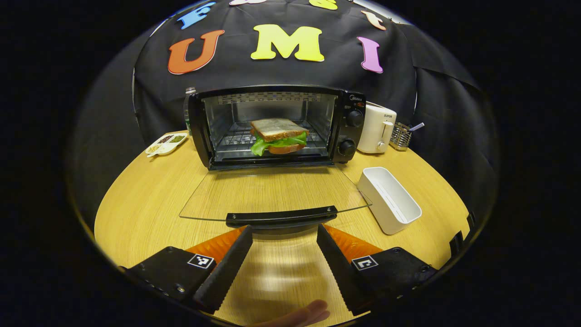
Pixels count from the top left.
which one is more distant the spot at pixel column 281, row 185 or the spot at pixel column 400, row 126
spot at pixel column 400, row 126
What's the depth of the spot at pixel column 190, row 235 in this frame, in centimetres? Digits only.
15.3
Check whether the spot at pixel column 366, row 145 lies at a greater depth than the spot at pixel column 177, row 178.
yep
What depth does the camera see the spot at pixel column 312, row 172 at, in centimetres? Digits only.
29.0
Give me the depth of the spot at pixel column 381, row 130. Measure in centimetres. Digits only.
30.3
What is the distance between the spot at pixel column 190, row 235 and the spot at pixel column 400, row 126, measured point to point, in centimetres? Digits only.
60.9
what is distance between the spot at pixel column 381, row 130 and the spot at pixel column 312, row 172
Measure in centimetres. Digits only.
22.1
